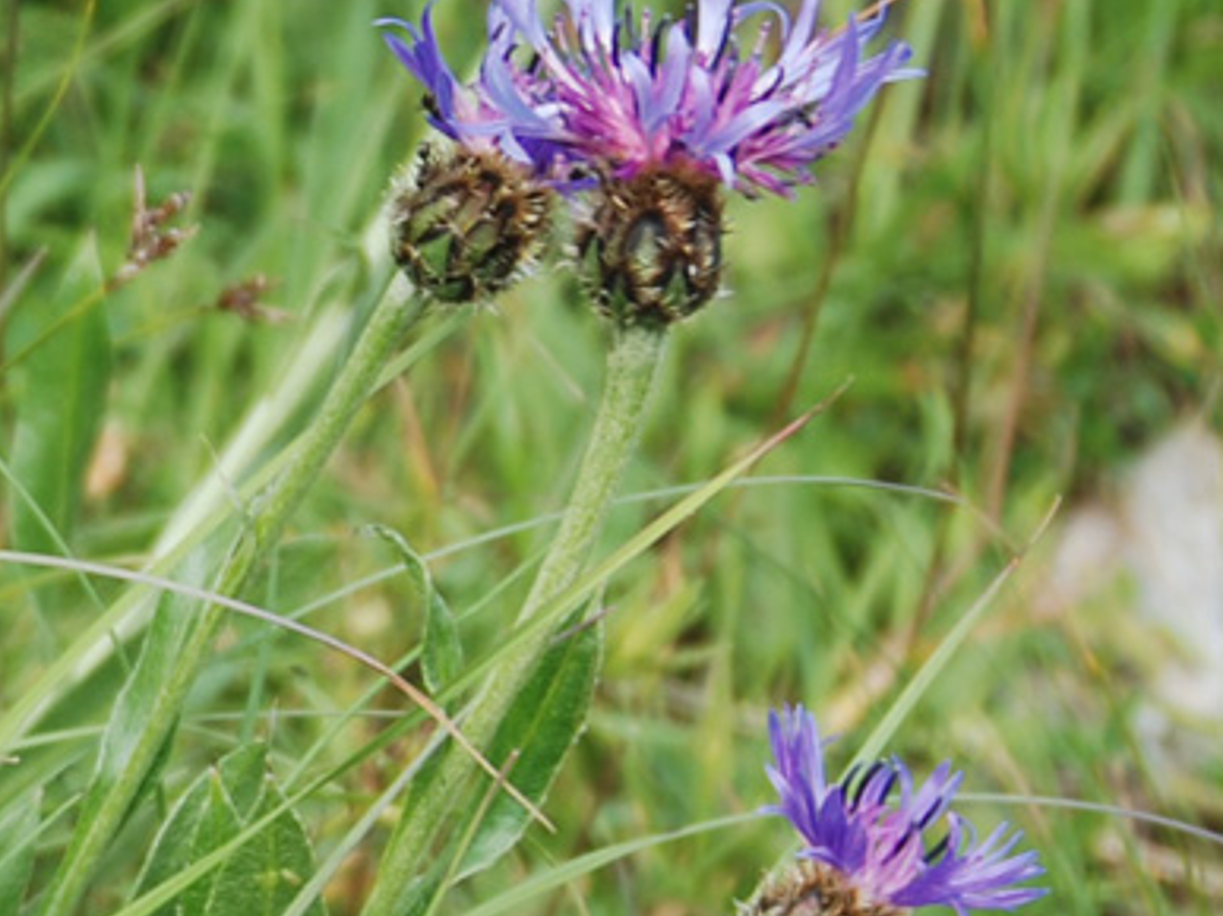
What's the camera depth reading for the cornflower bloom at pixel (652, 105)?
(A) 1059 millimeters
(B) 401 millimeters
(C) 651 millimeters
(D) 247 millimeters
(C)
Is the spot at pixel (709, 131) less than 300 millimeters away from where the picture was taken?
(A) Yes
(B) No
(B)
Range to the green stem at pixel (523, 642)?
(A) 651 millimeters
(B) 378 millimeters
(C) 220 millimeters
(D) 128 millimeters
(A)
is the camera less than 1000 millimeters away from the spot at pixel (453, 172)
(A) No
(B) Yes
(B)
